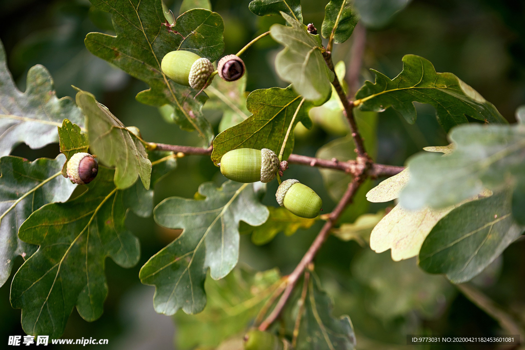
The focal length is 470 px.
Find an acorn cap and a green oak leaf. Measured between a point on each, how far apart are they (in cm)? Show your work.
Acorn cap: at (268, 165), depth ≈ 19.6 cm
Green oak leaf: at (79, 250), depth ≈ 22.3 cm
Difference across the image ≈ 9.9 cm
Depth difference = 22.3 - 19.6 = 2.7 cm
Distance = √(difference across the image² + depth difference²) = √(9.9² + 2.7²) = 10.3 cm
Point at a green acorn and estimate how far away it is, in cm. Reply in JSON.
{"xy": [249, 165], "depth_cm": 19.1}
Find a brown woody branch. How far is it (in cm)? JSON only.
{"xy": [298, 159], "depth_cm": 24.1}
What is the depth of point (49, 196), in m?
0.22
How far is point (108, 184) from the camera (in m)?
0.23
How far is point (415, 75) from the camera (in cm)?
20.2
